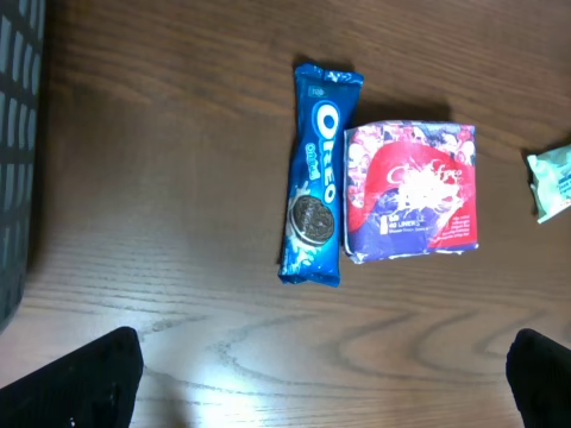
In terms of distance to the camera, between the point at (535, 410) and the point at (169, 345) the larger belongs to the point at (169, 345).
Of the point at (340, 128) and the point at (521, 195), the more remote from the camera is the point at (521, 195).
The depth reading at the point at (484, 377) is 44.5 centimeters.
